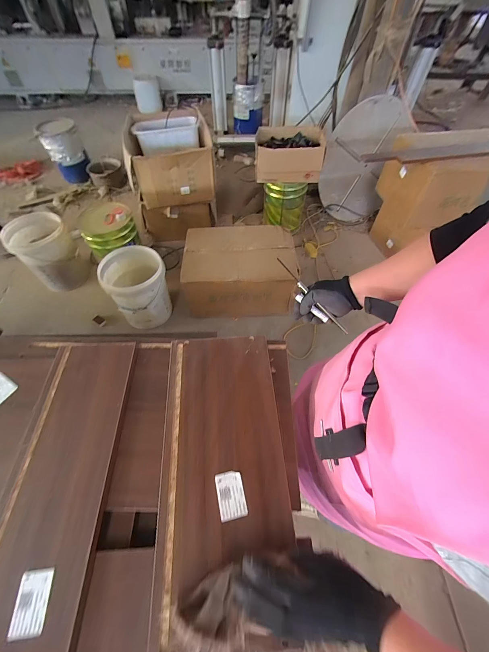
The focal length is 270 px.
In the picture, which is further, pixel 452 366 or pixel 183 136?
pixel 183 136

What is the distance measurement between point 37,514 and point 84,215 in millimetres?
1473

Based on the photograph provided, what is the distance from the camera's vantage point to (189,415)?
1.540 feet

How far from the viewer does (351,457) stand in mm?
328

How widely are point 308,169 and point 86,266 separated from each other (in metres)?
1.515

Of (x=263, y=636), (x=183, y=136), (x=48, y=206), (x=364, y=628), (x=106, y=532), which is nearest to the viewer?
(x=364, y=628)

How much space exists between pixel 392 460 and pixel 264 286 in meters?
1.199

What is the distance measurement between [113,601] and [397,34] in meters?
2.770

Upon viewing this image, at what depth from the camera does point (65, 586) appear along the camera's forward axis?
1.180 feet

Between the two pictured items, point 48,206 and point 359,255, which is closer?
point 359,255

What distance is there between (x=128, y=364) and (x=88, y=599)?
1.124 ft

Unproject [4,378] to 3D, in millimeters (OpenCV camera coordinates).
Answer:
(-463, 101, 513)

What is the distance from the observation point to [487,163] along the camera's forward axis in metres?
1.355

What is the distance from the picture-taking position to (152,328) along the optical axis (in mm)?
1497

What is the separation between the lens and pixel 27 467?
0.426 metres

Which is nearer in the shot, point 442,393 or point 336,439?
point 442,393

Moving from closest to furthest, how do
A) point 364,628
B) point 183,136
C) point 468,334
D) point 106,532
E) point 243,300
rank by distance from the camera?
1. point 468,334
2. point 364,628
3. point 106,532
4. point 243,300
5. point 183,136

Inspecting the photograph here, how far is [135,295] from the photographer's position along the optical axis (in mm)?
1287

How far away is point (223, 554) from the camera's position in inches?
14.33

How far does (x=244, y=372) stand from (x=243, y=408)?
0.070 metres

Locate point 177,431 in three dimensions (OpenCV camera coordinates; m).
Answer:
(-0.117, 0.184, 0.463)

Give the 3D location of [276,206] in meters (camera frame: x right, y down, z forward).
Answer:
(0.206, -0.780, 1.736)

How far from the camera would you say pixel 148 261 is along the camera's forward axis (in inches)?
57.50
